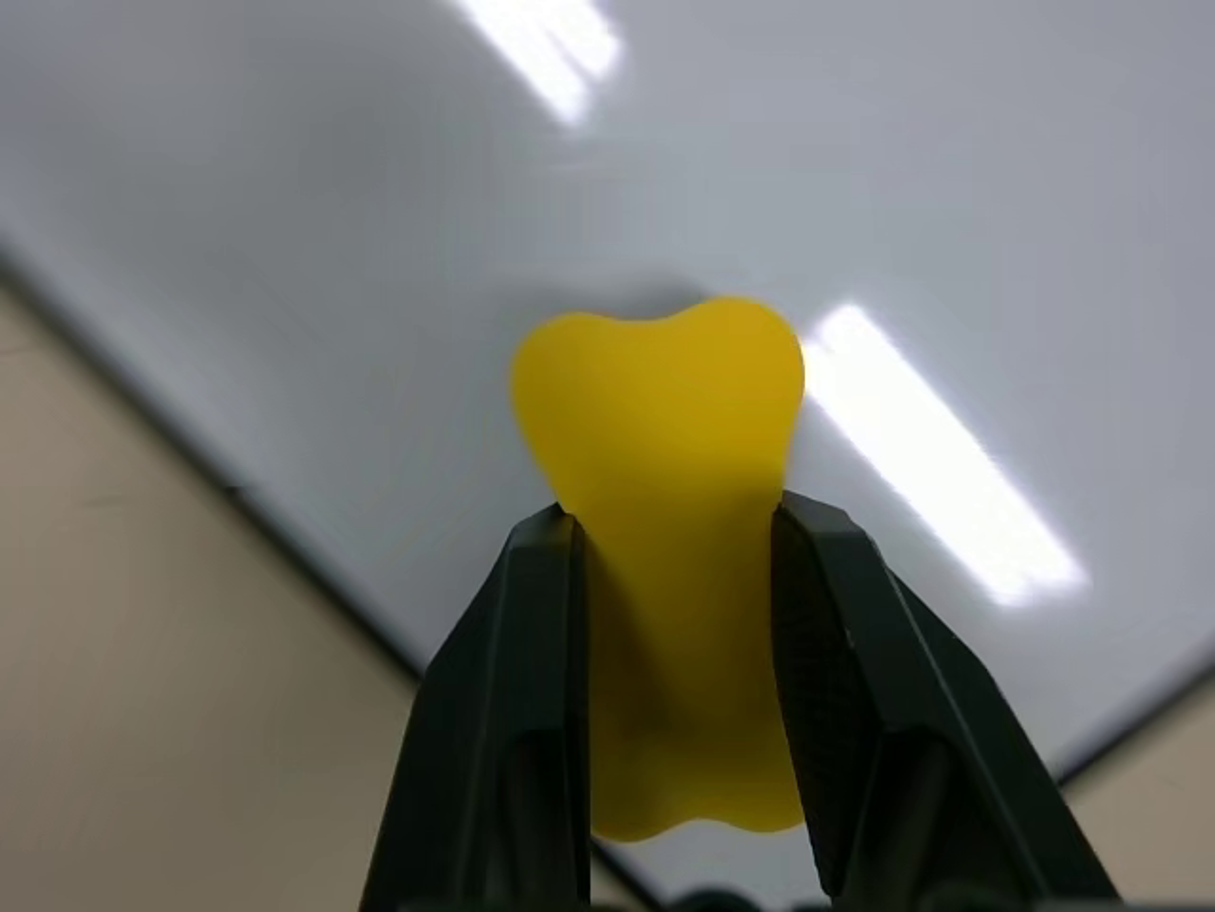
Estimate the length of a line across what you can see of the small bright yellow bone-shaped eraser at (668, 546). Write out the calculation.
Actual size ≈ 6.2 cm
Opposite edges: (653, 322), (687, 819)
Size in the image = √((687 − 653)² + (819 − 322)²) = 498 px
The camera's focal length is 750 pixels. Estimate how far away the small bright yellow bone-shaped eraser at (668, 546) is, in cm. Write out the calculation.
Distance = focal length × actual size ÷ size in the image = 750 × 6.2 ÷ 498 = 9.3 cm
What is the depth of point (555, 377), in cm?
8.8
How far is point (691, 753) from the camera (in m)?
0.093
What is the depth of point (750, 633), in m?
0.091
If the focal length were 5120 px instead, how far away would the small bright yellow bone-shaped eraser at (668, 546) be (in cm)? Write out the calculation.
Distance = focal length × actual size ÷ size in the image = 5120 × 6.2 ÷ 498 = 63.7 cm
